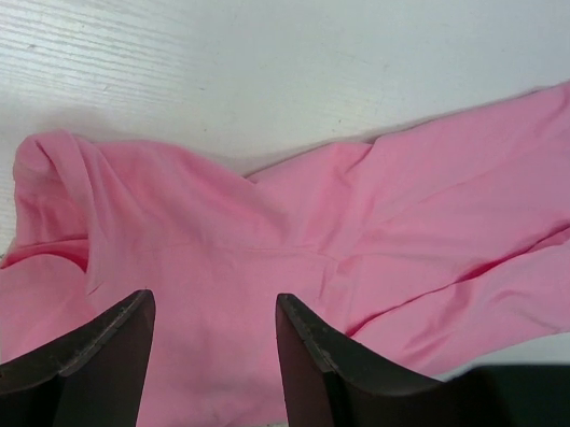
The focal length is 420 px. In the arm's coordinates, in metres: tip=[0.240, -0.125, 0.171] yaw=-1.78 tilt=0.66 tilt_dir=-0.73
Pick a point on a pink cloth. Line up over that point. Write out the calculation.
Pink cloth: at (430, 239)
Going straight down, the gripper lands at: (140, 209)
Gap right in the image ≈ 0.259 m
Gap up in the image ≈ -0.046 m
Image right, in the arm's axes = (cos(yaw), sin(yaw)) = (cos(-1.78), sin(-1.78)) = (-0.208, -0.978)
Image up, in the arm's axes = (-sin(yaw), cos(yaw)) = (0.978, -0.208)
Move = gap right × image right + gap up × image up = 0.259 × (-0.208, -0.978) + (-0.046) × (0.978, -0.208) = (-0.099, -0.244) m
Target = tip + move = (0.240, -0.125) + (-0.099, -0.244) = (0.141, -0.369) m
Length of the move = √((-0.099)² + (-0.244)²) = 0.263 m
Lined up before moving (within 0.02 m)? 0.263 ≥ 0.02, so no
